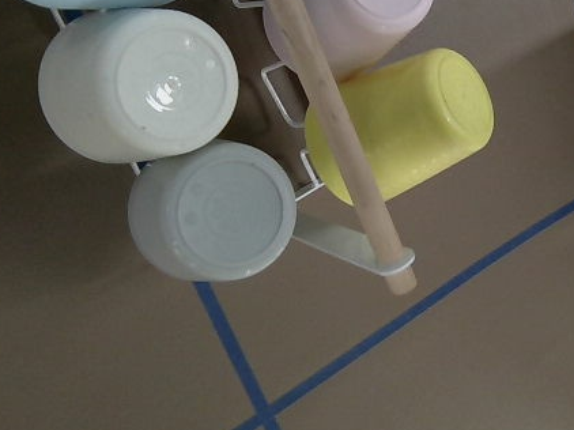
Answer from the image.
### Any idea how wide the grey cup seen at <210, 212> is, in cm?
7.4 cm.

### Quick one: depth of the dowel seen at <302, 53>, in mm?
258 mm.

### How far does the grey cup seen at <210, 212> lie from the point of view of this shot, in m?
0.257 m.

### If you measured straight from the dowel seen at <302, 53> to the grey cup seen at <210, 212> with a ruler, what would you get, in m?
0.075 m.

